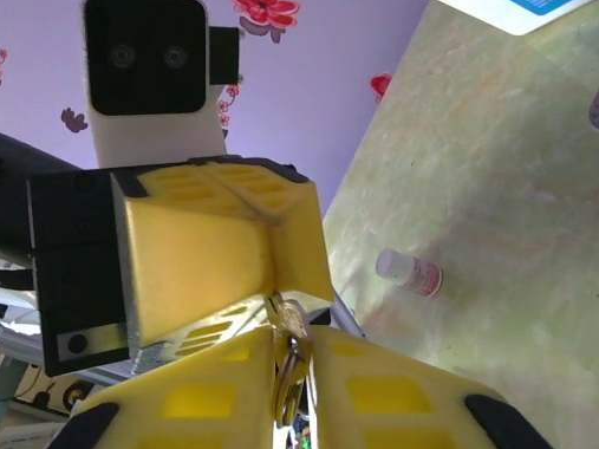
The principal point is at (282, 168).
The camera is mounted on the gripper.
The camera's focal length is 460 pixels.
Q1. Relative to the camera, what is the 3D location of the padlock? Give three values in inches along the axes x forward, y right, z up.
A1. (3.4, 0.1, -1.1)

Q2. hey, could you tell me where the small vial is compared to the gripper's fingertips? i'd like x, y, z in inches, with the camera's axes being x forward, y right, z up.
A2. (11.8, 4.2, -2.0)

